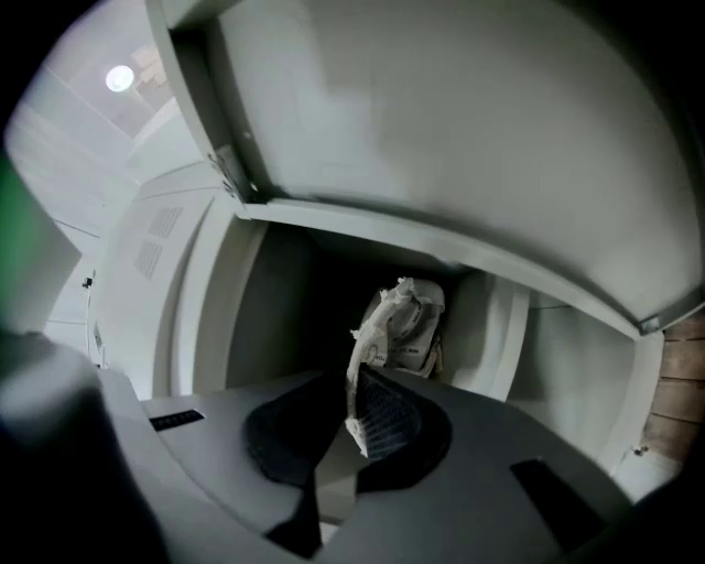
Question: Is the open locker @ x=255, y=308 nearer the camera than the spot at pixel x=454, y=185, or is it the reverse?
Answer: The spot at pixel x=454, y=185

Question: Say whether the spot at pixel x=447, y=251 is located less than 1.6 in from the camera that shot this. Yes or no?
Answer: No

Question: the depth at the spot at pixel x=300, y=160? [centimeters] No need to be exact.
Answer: 6 cm

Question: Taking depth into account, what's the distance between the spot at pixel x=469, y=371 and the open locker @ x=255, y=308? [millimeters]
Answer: 204 mm

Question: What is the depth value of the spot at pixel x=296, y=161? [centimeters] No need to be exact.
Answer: 6 cm

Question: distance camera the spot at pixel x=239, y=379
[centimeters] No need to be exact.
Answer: 10 cm

